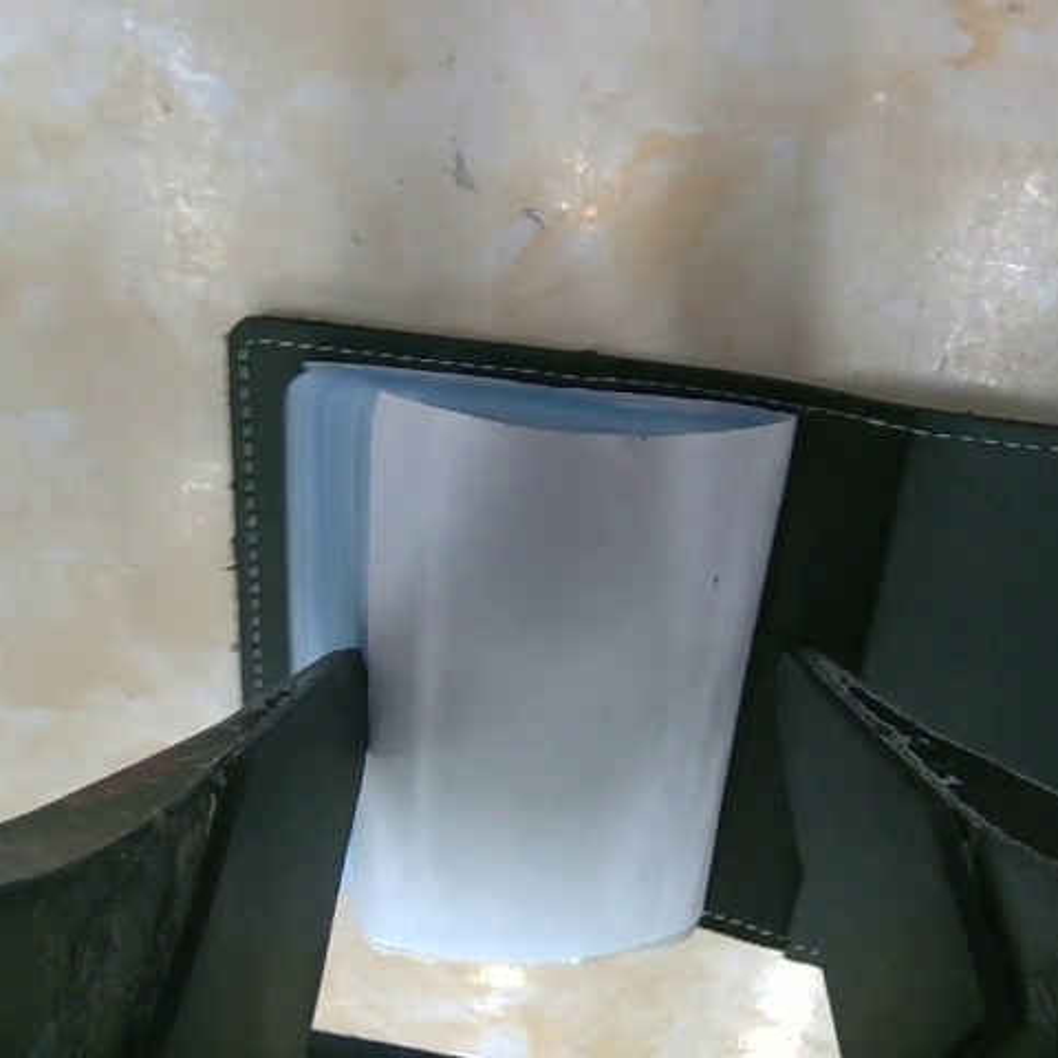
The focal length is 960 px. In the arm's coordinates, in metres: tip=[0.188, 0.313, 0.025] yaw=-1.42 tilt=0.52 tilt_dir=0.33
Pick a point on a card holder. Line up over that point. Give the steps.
Card holder: at (1021, 567)
Spot straight below the gripper: (572, 666)
Offset right in the picture ≈ 0.065 m
Offset up in the picture ≈ 0.020 m
Picture right, in the arm's axes = (cos(yaw), sin(yaw)) = (cos(-1.42), sin(-1.42)) = (0.150, -0.989)
Picture up, in the arm's axes = (-sin(yaw), cos(yaw)) = (0.989, 0.150)
Move = offset right × picture right + offset up × picture up = 0.065 × (0.150, -0.989) + 0.020 × (0.989, 0.150) = (0.030, -0.061) m
New position = tip + move = (0.188, 0.313) + (0.030, -0.061) = (0.218, 0.252) m
Distance to move = √(0.030² + (-0.061)²) = 0.068 m
Lined up to begin with (within 0.02 m)? 0.068 ≥ 0.02, so no
